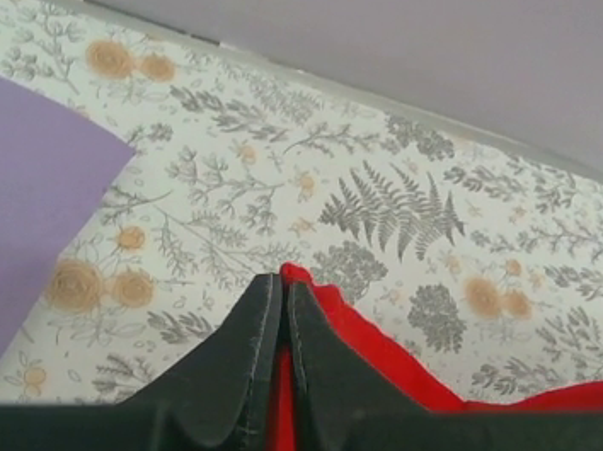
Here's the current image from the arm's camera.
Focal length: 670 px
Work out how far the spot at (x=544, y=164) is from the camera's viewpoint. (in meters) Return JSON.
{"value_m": 0.741}
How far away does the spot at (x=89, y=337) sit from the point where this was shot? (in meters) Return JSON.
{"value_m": 0.442}
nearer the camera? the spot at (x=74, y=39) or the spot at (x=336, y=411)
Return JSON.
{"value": "spot at (x=336, y=411)"}
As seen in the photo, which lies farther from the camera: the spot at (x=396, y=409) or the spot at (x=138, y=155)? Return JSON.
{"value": "spot at (x=138, y=155)"}
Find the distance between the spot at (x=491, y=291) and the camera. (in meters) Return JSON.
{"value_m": 0.620}
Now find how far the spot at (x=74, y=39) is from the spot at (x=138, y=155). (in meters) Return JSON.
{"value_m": 0.117}
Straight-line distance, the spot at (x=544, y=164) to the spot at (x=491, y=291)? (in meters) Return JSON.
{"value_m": 0.199}
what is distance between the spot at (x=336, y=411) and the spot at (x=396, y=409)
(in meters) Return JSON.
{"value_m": 0.007}
